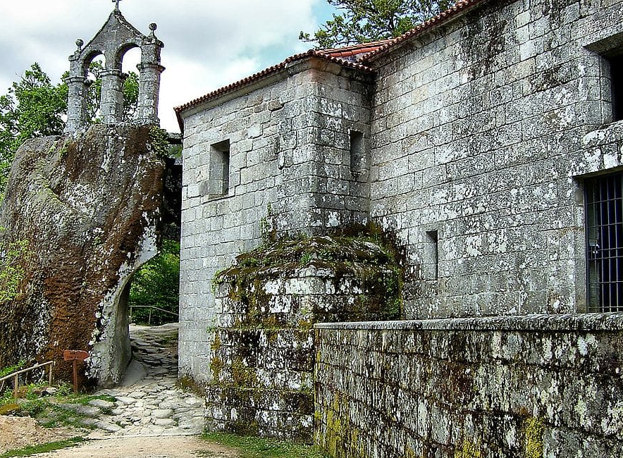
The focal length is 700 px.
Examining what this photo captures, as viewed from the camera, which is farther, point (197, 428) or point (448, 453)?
point (197, 428)

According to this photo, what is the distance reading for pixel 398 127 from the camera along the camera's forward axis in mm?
9994

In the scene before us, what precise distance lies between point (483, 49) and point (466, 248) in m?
2.49

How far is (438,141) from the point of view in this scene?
30.2 feet

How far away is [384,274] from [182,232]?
5.09 m

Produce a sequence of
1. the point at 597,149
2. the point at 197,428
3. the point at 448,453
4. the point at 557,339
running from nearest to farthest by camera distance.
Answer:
1. the point at 557,339
2. the point at 448,453
3. the point at 597,149
4. the point at 197,428

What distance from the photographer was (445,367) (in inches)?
149

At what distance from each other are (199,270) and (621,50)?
7815mm

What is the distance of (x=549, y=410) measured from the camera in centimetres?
275

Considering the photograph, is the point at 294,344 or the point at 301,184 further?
the point at 301,184

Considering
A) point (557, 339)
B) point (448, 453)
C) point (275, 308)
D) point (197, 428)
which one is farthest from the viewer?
point (197, 428)

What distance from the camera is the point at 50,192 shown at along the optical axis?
1452 centimetres

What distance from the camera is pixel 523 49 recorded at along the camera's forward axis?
8.20 metres

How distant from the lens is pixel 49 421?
10257mm

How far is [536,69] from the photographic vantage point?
316 inches

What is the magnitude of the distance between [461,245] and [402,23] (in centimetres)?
1263

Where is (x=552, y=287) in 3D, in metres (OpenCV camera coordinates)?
(2.62, 0.63, 7.49)

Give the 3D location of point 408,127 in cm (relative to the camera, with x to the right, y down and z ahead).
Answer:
(136, -142, 979)

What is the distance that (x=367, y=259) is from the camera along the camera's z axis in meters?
9.33

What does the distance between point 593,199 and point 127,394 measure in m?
8.87

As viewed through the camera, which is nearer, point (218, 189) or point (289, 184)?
point (289, 184)

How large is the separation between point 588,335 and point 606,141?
517 cm

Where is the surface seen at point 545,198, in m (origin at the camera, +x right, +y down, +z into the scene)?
(2.60, -0.34, 7.71)
